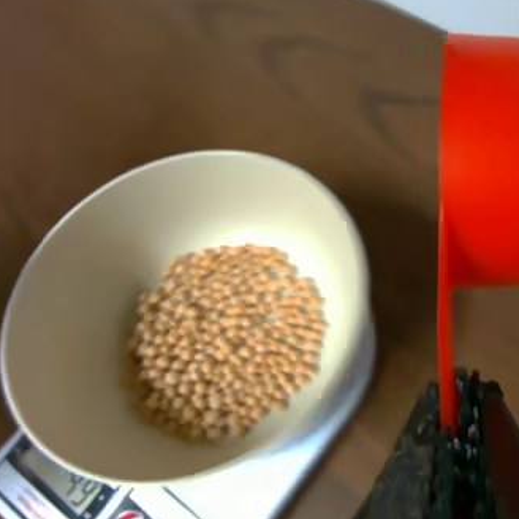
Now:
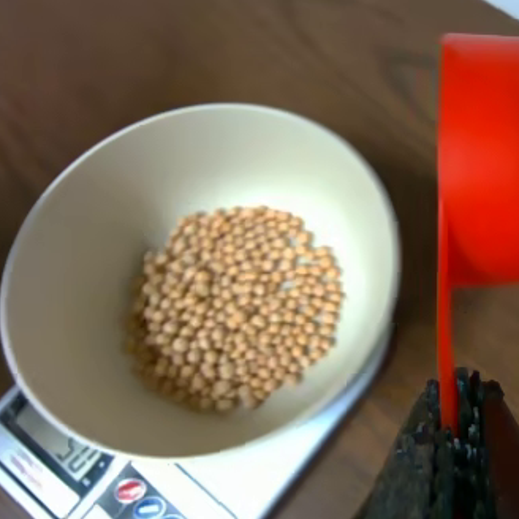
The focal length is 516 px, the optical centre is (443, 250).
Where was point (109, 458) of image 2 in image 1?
[109, 491]
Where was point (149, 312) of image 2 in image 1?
[143, 349]
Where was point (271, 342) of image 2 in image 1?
[257, 371]
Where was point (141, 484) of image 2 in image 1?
[139, 515]
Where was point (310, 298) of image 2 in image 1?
[294, 327]
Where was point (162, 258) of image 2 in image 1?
[154, 298]
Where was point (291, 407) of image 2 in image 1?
[278, 430]
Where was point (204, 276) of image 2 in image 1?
[194, 312]
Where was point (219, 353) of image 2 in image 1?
[208, 384]
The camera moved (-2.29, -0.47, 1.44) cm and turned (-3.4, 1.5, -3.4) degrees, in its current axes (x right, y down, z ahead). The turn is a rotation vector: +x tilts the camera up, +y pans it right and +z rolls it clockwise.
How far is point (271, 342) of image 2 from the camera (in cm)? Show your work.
In image 1: (257, 371)
Lens distortion: small
Without the rotation = (257, 371) rotated by (3.4, -1.5, 3.4) degrees = (238, 329)
Shift in x = 238 − 271 = -33 px
Pixels from centre = 238 − 443 = -205 px
Depth = (focal length × move right − pixels from centre × move ahead) / shift = (516 × (-2.29) − (-205) × 1.44) / (-33) = (-1181.64 − (-295.2)) / (-33) = -886.44 / (-33) = 26.9 cm
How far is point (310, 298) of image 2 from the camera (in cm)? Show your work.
In image 1: (294, 327)
Lens distortion: small
Without the rotation = (294, 327) rotated by (3.4, -1.5, 3.4) degrees = (277, 287)
Shift in x = 277 − 310 = -33 px
Pixels from centre = 277 − 443 = -166 px
Depth = (focal length × move right − pixels from centre × move ahead) / shift = (516 × (-2.29) − (-166) × 1.44) / (-33) = (-1181.64 − (-239.04)) / (-33) = -942.6 / (-33) = 28.6 cm
